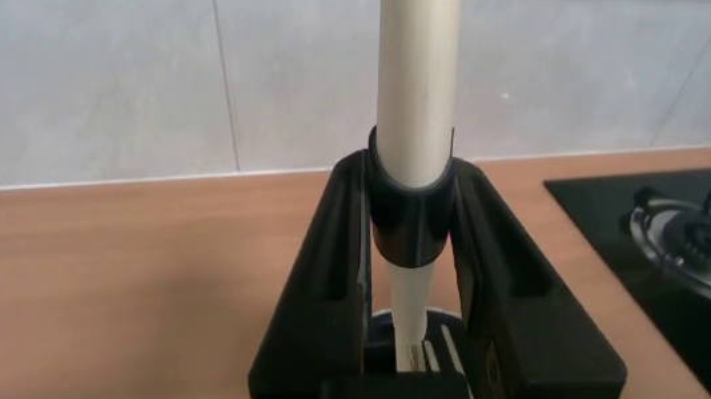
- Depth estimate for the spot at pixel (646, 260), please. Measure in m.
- 0.590 metres
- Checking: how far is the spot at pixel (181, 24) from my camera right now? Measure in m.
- 0.536 metres
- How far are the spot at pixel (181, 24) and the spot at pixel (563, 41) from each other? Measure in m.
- 0.535 metres
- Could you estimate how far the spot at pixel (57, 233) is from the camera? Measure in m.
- 0.550 metres
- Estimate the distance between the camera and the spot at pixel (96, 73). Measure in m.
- 0.561 metres
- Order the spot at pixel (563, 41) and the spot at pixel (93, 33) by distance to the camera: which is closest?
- The spot at pixel (93, 33)
